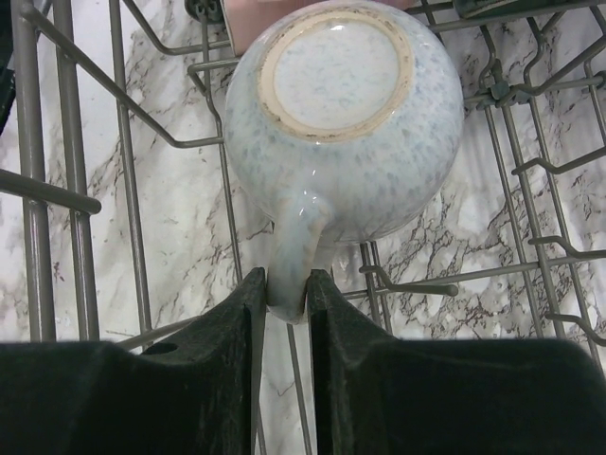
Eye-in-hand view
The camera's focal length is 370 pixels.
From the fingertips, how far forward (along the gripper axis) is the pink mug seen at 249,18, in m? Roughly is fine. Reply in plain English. The remaining forward travel before the fingers are even with the pink mug seen at 249,18 is 0.10 metres.
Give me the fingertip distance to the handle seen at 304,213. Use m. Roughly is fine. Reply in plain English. From the end effector fingertips to the handle seen at 304,213 it is 0.04 metres.
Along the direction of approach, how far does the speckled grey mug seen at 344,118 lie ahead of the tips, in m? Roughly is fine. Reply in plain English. Looking down the gripper's axis, the fingertips are behind the speckled grey mug seen at 344,118 by 0.02 metres.
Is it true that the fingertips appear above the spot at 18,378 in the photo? Yes.
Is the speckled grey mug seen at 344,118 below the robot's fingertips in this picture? No.
